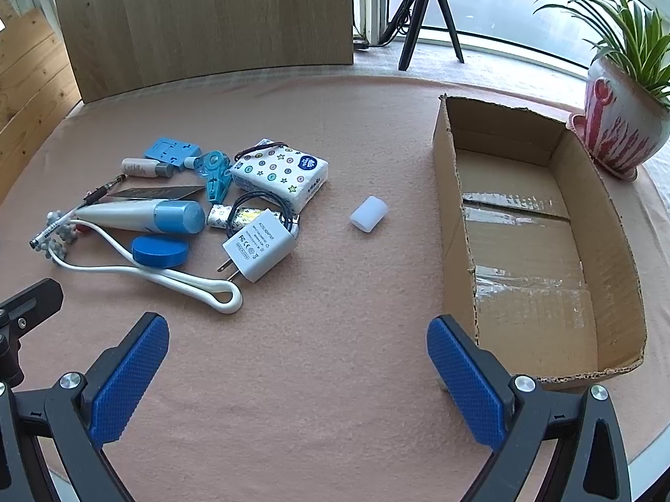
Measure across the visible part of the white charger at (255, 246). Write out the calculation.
Real size ≈ 3.7 cm
Edge pixels: (241, 229), (272, 266)
Size in the image = √((272 - 241)² + (266 - 229)²) = 48 px
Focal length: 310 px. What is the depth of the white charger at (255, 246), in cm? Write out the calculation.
Distance = focal length × real size / size in the image = 310 × 3.7 / 48 = 23.9 cm
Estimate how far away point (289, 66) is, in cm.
45.9
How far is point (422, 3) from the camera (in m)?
0.35
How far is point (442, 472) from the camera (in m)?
0.14
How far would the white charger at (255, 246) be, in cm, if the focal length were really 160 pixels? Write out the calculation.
Distance = focal length × real size / size in the image = 160 × 3.7 / 48 = 12.3 cm
